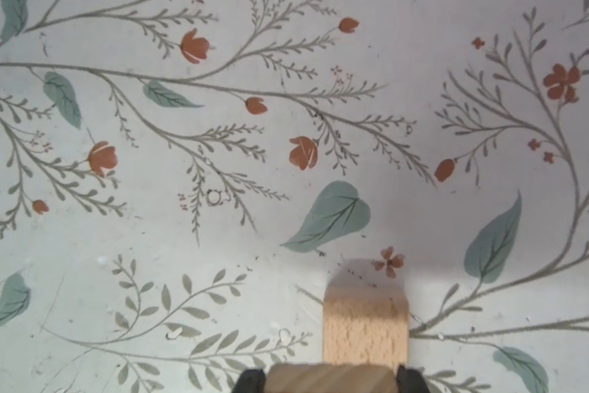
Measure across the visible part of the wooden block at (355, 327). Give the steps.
Actual size ≈ 2.7 cm
Opposite edges: (324, 327), (408, 329)
Size in the image = sqrt((408 - 324)^2 + (329 - 327)^2) = 84 px
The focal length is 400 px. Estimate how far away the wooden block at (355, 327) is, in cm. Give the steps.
Depth = focal length * actual size / size in the image = 400 * 2.7 / 84 = 12.9 cm
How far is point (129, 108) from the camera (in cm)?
15.5
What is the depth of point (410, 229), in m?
0.149
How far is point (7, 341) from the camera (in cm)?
15.7
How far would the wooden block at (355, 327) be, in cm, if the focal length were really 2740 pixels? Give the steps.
Depth = focal length * actual size / size in the image = 2740 * 2.7 / 84 = 88.1 cm
